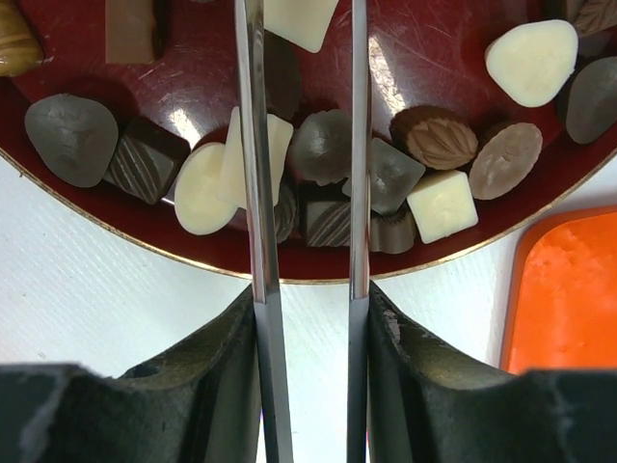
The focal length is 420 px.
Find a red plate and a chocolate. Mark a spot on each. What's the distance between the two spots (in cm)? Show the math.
Red plate: pixel (433, 34), depth ≈ 16.4 cm
Chocolate: pixel (72, 130), depth ≈ 15.2 cm
Difference in the image plane ≈ 14.2 cm
Depth difference = 16.4 − 15.2 = 1.2 cm
Distance = √(difference in the image plane² + depth difference²) = √(14.2² + 1.2²) = 14.3 cm
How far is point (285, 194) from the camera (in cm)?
17.5
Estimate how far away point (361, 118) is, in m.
0.110
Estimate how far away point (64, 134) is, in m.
0.152
